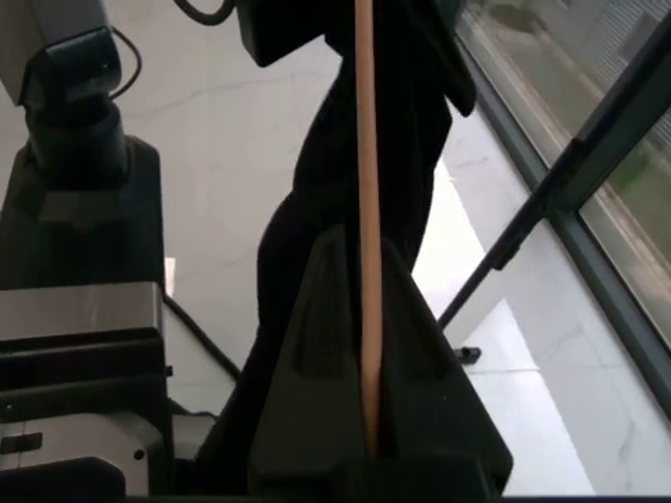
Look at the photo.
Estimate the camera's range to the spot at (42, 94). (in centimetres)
~36 cm
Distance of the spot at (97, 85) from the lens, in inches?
~15 in
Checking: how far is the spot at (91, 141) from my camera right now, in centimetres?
~41 cm
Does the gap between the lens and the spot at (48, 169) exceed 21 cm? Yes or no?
yes
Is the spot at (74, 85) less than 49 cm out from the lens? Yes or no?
yes
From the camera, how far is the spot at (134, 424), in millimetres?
~345 mm
